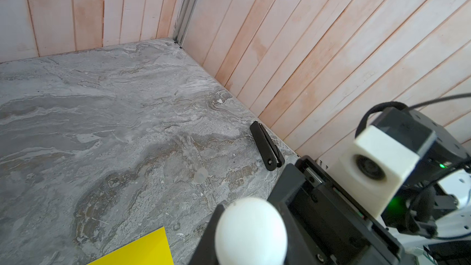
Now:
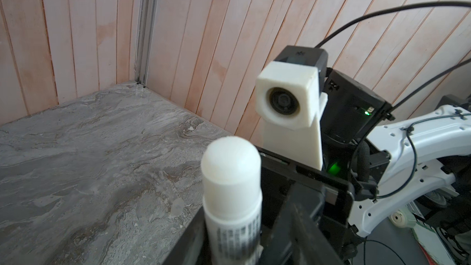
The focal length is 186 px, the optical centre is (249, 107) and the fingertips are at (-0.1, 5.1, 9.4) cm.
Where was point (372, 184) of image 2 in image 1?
[430, 224]
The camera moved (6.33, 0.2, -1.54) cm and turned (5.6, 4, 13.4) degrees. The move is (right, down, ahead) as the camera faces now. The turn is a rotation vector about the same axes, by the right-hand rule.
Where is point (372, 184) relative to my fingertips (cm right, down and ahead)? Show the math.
Same point in image 1: (430, 224)
Lens distortion: small
With the camera's turn undone = (430, 224) rotated by (-5.6, -4, -13.4) degrees = (438, 197)
Shift in x = 438 - 372 = 66 px
Pixels from centre = 438 - 249 = 189 px
Depth = (focal length · move right - pixels from centre · move ahead) / shift = (186 · 6.33 - 189 · (-1.54)) / 66 = (1177.38 - (-291.06)) / 66 = 1468.44 / 66 = 22.2 cm
Right of the camera ≈ 14.6 cm
Down from the camera ≈ 8.6 cm
From the fingertips = (right, down, depth) - fingertips = (14.6, 8.6, 22.2) - (-0.1, 5.1, 9.4) = (14.7, 3.5, 12.8) cm
Would the fingertips close on that exact spot? no
